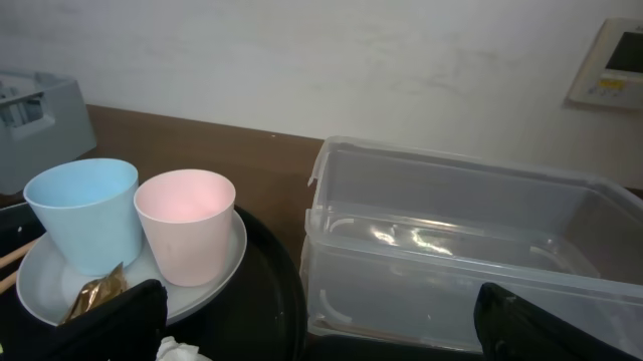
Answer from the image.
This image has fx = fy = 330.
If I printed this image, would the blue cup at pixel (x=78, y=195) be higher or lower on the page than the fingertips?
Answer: higher
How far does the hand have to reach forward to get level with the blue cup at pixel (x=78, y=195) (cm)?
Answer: about 17.9 centimetres
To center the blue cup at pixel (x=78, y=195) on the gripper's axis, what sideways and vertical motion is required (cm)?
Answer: left by 21.1 centimetres, down by 5.9 centimetres
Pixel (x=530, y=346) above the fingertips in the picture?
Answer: no
